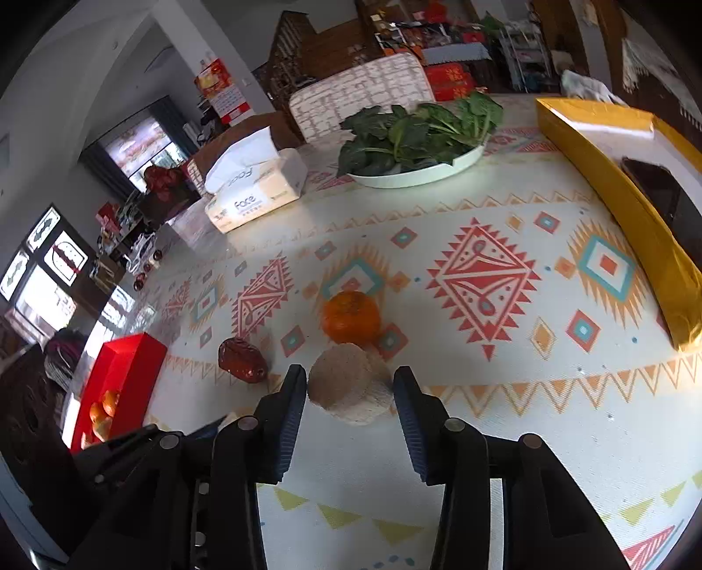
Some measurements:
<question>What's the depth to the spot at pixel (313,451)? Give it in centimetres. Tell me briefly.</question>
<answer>12.9 cm, roughly.</answer>
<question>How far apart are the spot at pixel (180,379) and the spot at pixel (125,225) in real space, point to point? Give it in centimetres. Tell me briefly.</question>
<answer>Around 403.4 cm, point to point.</answer>
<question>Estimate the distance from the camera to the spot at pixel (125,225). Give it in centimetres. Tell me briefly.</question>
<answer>Approximately 272.1 cm.</answer>
